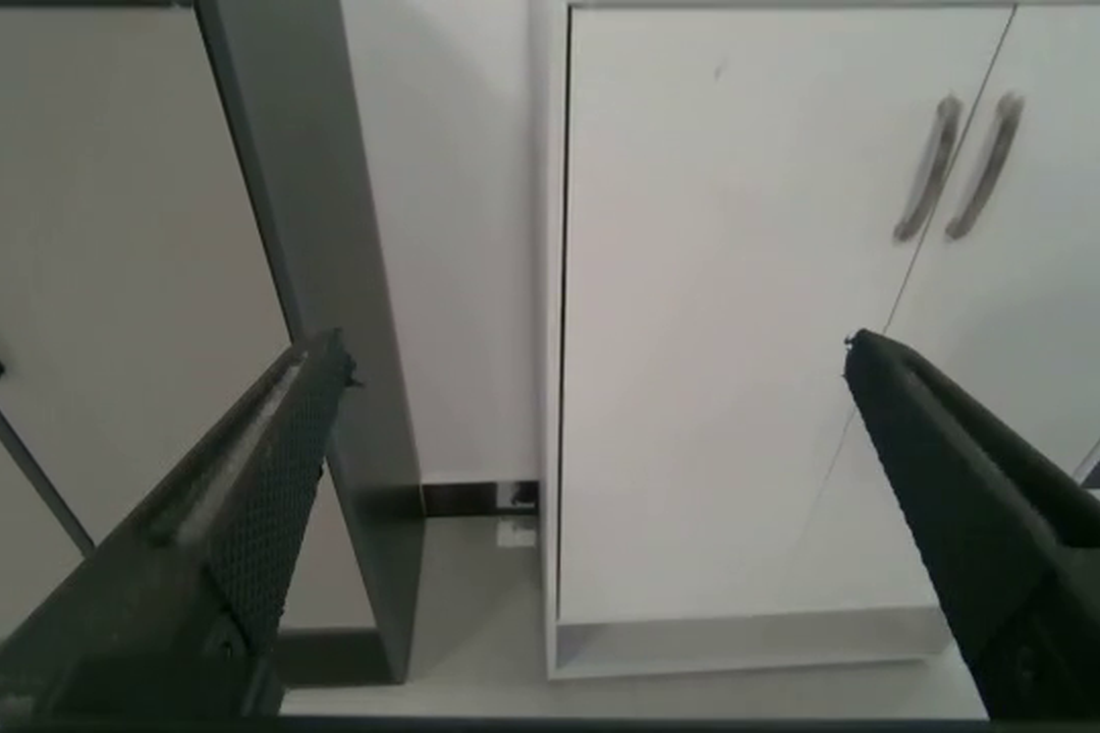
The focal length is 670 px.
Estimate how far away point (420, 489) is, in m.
0.803
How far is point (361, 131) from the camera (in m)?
0.557
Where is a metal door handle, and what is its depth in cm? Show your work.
Location: (950, 108)
Edges: (908, 240), (956, 99)
Span in pixels = sqrt((956 - 908)^2 + (240 - 99)^2) = 149 px
True span: about 7.4 cm
Distance = focal length * true span / span in pixels = 670 * 7.4 / 149 = 33.3 cm
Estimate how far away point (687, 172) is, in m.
0.348
